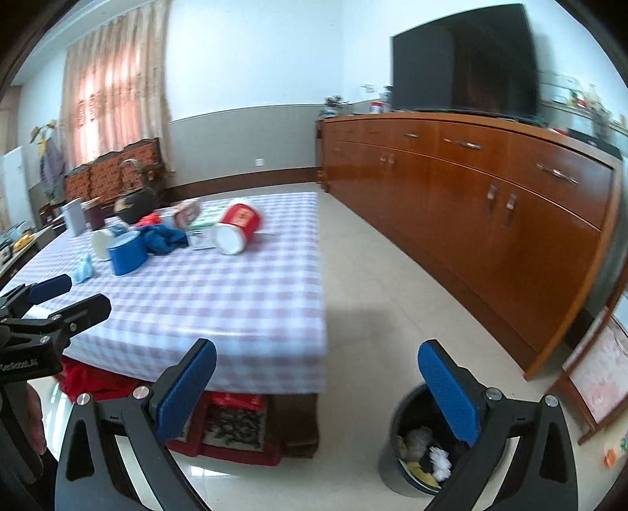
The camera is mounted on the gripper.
Measured from the camera, the point at (x=451, y=182) is 0.82 meters away.
Straight-line distance, the point at (x=184, y=394) to the point at (x=279, y=179): 2.86 meters.
The point at (x=184, y=394) is at a depth of 0.07 meters.
Going straight from the point at (x=352, y=69) to the point at (x=333, y=282) covers 2.46 meters.
Along the camera's viewing axis, the point at (x=352, y=69) is 1.96 meters out.
From the look of it, the point at (x=152, y=151) is 1.92 meters from the camera.
In camera coordinates, the point at (x=279, y=179) has a depth of 2.68 meters.
